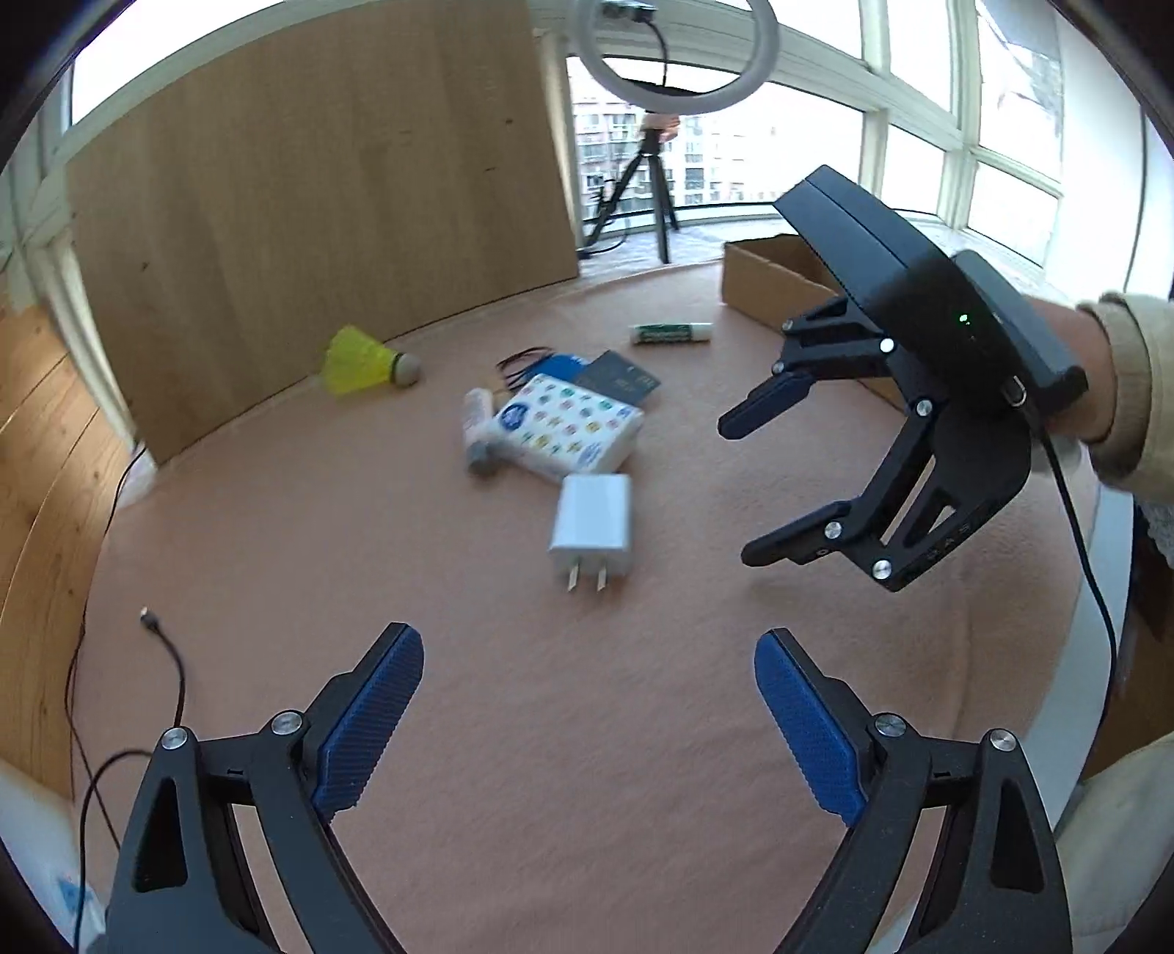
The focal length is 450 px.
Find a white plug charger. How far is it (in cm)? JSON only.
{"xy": [593, 525], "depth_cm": 20.6}
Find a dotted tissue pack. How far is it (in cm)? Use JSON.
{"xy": [569, 429], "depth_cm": 24.4}
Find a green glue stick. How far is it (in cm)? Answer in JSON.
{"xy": [671, 335], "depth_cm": 35.3}
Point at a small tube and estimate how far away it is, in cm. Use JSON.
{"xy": [476, 429], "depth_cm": 26.9}
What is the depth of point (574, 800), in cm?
14.5
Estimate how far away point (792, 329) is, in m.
0.210
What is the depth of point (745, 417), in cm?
22.2
